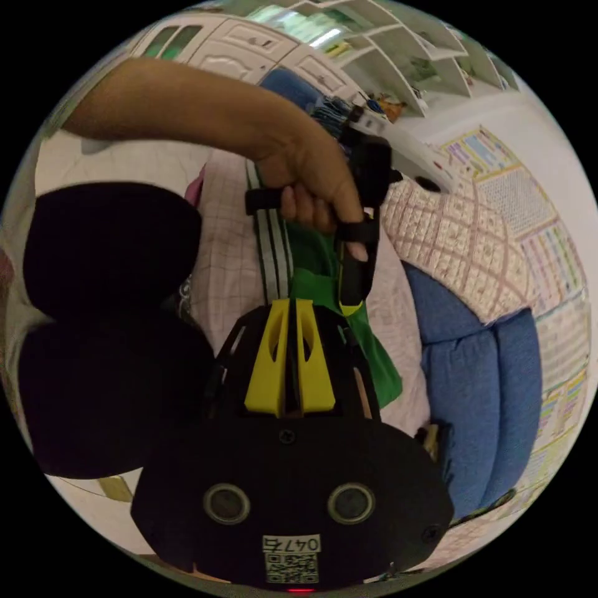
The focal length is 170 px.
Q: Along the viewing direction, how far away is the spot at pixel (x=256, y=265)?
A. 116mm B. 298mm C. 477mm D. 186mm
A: B
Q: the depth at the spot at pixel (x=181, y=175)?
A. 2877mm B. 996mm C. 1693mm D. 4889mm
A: B
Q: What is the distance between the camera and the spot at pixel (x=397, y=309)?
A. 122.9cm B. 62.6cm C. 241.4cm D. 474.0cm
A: B
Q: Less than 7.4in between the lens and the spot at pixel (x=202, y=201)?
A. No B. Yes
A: A
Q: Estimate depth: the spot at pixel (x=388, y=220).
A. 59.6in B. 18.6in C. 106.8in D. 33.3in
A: D
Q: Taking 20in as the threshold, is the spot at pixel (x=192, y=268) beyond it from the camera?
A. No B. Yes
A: A
